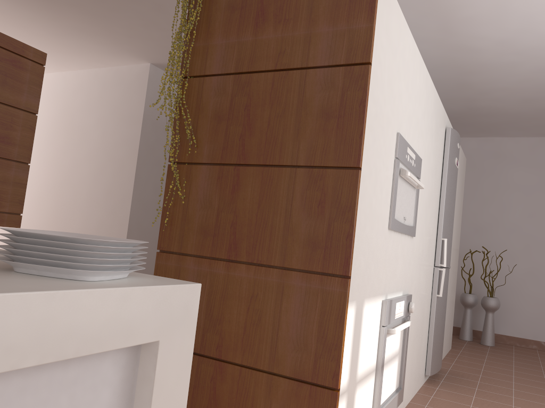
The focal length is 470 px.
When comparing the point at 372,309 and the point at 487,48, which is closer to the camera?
the point at 372,309

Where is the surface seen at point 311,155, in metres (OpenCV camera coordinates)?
(0.15, -0.19, 1.83)

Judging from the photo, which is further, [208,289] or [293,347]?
[208,289]

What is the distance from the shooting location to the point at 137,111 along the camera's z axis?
4.62m

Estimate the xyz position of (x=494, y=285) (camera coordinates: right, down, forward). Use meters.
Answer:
(2.69, 0.98, 5.71)

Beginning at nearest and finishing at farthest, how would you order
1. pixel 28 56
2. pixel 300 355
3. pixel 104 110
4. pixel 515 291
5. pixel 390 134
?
pixel 300 355, pixel 390 134, pixel 28 56, pixel 104 110, pixel 515 291

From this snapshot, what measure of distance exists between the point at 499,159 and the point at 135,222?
4.39 metres

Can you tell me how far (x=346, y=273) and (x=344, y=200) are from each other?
27cm

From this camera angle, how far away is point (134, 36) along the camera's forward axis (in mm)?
4022

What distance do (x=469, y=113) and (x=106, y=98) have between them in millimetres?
3829

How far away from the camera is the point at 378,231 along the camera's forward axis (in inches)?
79.3

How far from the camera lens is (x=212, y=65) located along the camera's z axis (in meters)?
2.10

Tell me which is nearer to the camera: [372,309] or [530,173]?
[372,309]

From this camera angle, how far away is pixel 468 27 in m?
3.22

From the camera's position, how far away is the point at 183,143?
2.12 m

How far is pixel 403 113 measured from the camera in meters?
2.30

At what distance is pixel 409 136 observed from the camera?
2440mm

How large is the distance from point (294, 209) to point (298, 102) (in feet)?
1.41

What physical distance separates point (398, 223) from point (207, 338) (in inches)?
41.8

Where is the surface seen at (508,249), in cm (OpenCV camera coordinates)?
(284, 55, 569)

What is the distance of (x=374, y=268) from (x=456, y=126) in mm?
4199

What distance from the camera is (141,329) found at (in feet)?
2.64

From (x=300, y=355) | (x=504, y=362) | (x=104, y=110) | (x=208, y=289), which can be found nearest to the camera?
(x=300, y=355)
